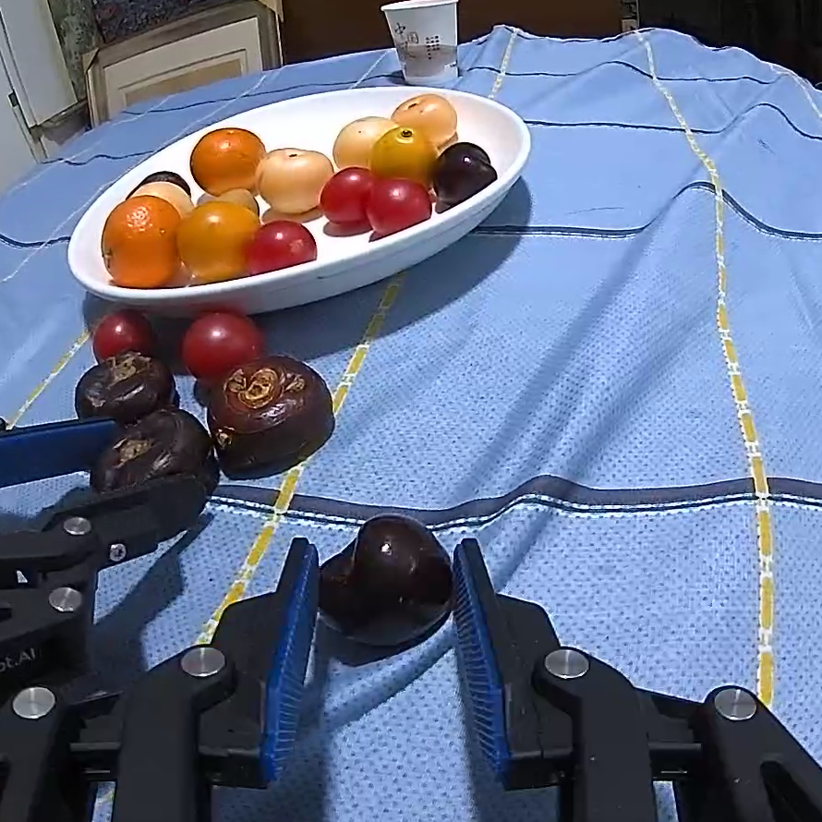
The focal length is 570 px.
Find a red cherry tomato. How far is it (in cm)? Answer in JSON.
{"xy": [283, 243], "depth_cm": 22.0}
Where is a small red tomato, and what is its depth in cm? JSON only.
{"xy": [222, 339], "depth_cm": 20.0}
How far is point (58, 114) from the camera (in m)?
1.313
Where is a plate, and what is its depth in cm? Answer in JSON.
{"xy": [308, 122], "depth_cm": 36.8}
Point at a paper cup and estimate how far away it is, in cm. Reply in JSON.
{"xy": [427, 35], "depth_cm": 44.0}
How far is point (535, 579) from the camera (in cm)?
14.1
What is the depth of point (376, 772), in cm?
11.2
